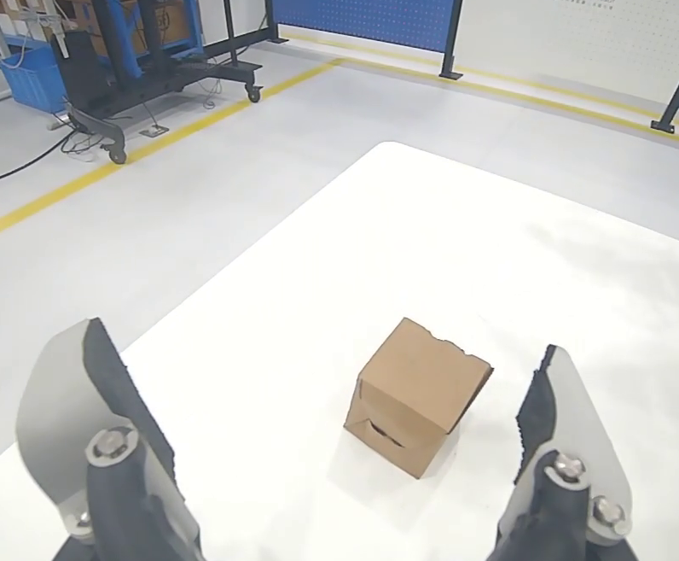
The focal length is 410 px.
Pixel (388, 422) nearer to the lens than pixel (50, 254)?
Options: Yes | No
-> Yes
What distance is there between pixel (388, 422) and pixel (165, 308)?
Options: 45 inches | 7 inches | 25 inches | 14 inches
-> 45 inches
how far away is pixel (269, 277) from the camera in this shot
Options: 19 inches | 37 inches
-> 19 inches
